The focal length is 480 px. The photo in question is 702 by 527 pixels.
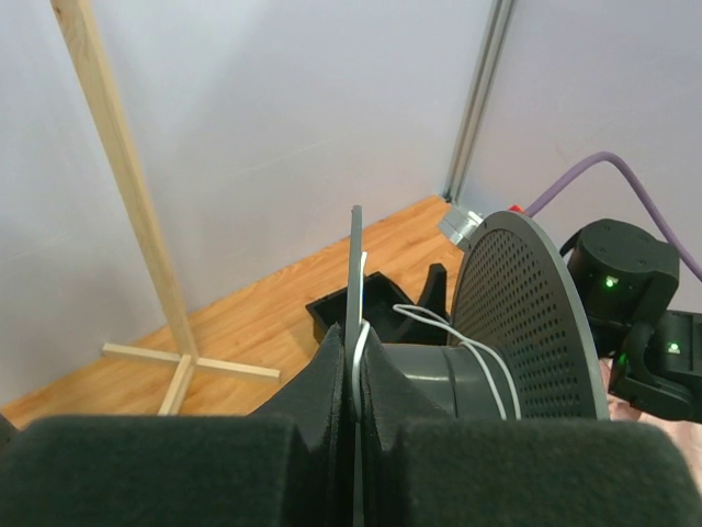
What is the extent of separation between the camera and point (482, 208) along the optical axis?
1057mm

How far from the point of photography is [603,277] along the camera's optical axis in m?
0.327

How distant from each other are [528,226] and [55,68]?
49.8 cm

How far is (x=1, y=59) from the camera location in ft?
1.429

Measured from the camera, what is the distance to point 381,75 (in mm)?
750

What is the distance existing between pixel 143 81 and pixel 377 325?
499 millimetres

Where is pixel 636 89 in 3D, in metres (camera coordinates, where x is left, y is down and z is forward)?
(-0.431, -0.262, 0.704)

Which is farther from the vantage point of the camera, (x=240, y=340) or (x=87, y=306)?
(x=240, y=340)

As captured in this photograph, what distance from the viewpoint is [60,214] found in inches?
22.05

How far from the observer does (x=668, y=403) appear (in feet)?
1.140

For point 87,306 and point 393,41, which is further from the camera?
point 393,41

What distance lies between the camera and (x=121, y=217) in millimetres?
614

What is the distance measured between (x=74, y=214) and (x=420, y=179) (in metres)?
0.660

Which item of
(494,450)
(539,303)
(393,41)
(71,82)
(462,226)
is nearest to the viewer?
(494,450)

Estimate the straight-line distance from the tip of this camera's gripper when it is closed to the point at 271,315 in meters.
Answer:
0.679

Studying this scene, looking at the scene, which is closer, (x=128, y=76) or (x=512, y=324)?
(x=512, y=324)

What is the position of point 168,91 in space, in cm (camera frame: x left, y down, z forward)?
(21.3, -20.0, 55.4)

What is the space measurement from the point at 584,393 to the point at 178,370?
0.646 m

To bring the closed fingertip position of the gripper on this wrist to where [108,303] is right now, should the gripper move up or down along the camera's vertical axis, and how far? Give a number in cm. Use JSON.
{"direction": "down", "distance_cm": 3.8}

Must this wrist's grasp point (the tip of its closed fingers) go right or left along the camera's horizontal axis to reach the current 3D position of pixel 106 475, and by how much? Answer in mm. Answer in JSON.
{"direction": "left", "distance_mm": 17}

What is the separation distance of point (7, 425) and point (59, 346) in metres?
0.176

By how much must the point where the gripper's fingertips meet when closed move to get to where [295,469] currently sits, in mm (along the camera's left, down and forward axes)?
(6, -2, -108)

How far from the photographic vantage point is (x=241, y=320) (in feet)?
2.623

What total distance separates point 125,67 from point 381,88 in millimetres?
398

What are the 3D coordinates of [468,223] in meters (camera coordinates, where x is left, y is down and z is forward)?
(-0.086, -0.029, 0.345)

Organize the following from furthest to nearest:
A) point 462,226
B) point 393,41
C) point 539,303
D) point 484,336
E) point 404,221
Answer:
point 404,221
point 393,41
point 462,226
point 484,336
point 539,303

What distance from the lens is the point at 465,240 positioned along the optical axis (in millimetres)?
346
